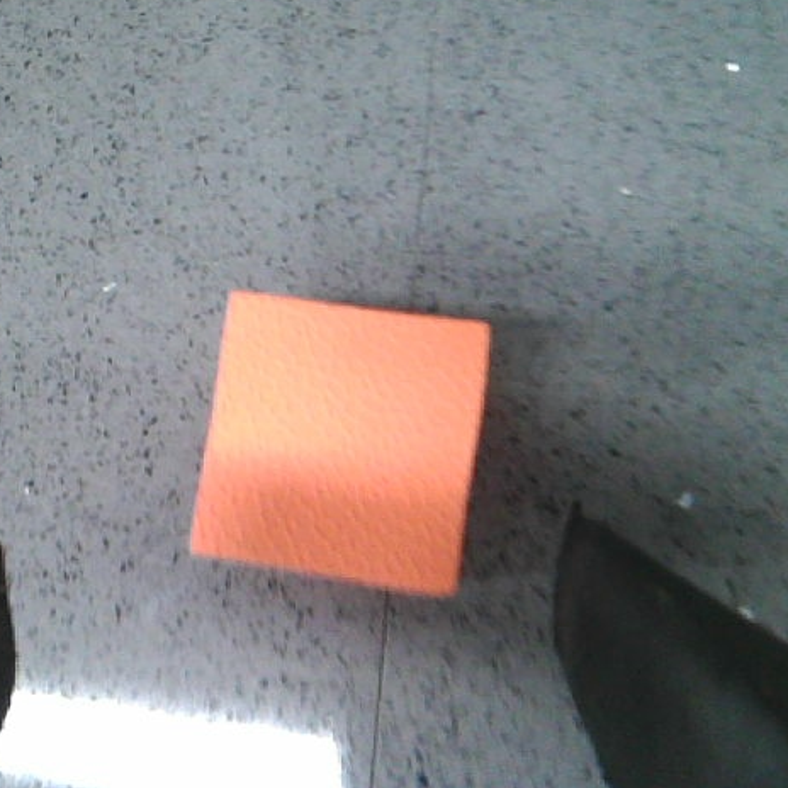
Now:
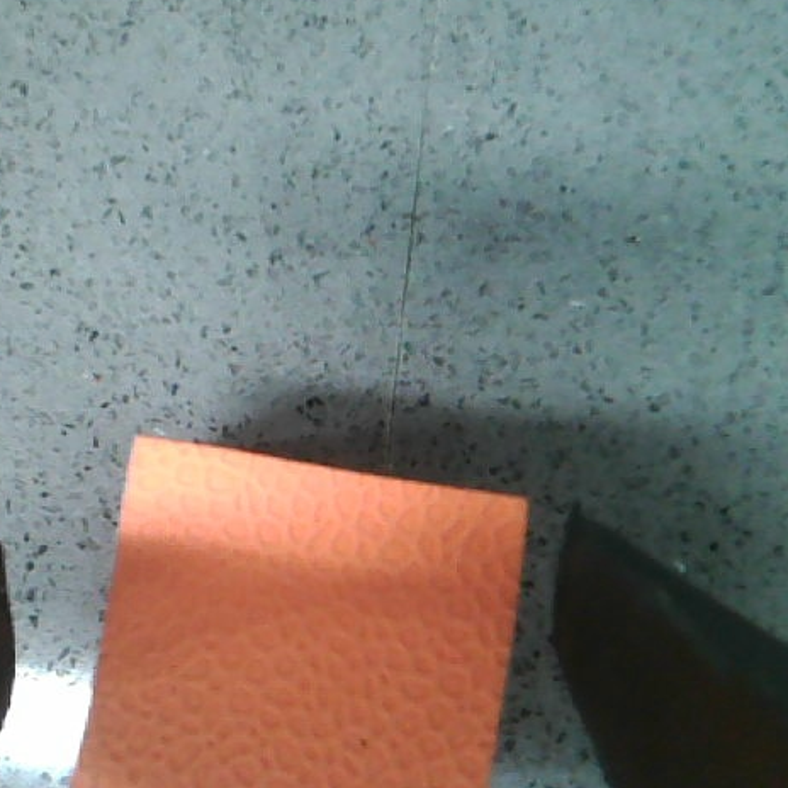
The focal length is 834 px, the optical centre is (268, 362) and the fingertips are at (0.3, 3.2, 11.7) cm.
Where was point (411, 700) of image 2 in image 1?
[414, 450]
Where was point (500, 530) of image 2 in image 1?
[472, 345]
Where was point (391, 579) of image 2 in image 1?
[400, 376]
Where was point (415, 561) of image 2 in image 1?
[415, 364]
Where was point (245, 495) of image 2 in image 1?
[303, 327]
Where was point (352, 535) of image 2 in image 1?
[374, 350]
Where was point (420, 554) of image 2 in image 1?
[419, 360]
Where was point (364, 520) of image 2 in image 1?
[382, 340]
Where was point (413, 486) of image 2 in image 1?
[414, 318]
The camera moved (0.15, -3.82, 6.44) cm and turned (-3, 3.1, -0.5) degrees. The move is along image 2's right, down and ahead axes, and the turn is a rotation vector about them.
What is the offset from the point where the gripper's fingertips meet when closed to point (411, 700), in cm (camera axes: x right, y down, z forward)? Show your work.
Match in image 1: (414, 450)
Lens distortion: small
Corrected for the turn = (414, 450) rotated by (3, -3.1, 0.5) degrees = (367, 407)
Shift in y = 407 - 700 = -293 px
Pixels from centre = 407 - 362 = 45 px
Depth = (focal length * move down - pixels from centre * move ahead) / shift = (834 * (-3.82) - 45 * 6.44) / (-293) = (-3185.88 - 289.8) / (-293) = -3475.68 / (-293) = 11.9 cm
Right of the camera = (x - centre x) * depth / focal length = (411 - 268) * 11.9 / 834 = 2.0 cm
Down from the camera = (y - centre y) * depth / focal length = (700 - 362) * 11.9 / 834 = 4.8 cm
From the fingertips = (right, down, depth) - fingertips = (2.0, 4.8, 11.9) - (0.3, 3.2, 11.7) = (1.7, 1.6, 0.2) cm
Would closing now pinch that exact spot? maybe
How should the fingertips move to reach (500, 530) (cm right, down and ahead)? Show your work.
Match in image 1: (472, 345)
Lens distortion: small
Corrected for the turn = (472, 345) rotated by (3, -3.1, 0.5) degrees = (425, 303)
Shift in y = 303 - 530 = -227 px
Pixels from centre = 303 - 362 = -59 px
Depth = (focal length * move down - pixels from centre * move ahead) / shift = (834 * (-3.82) - (-59) * 6.44) / (-227) = (-3185.88 - (-379.96)) / (-227) = -2805.92 / (-227) = 12.4 cm
Right of the camera = (x - centre x) * depth / focal length = (500 - 268) * 12.4 / 834 = 3.4 cm
Down from the camera = (y - centre y) * depth / focal length = (530 - 362) * 12.4 / 834 = 2.5 cm
From the fingertips = (right, down, depth) - fingertips = (3.4, 2.5, 12.4) - (0.3, 3.2, 11.7) = (3.1, -0.7, 0.7) cm
Would closing now pinch that exact spot? maybe
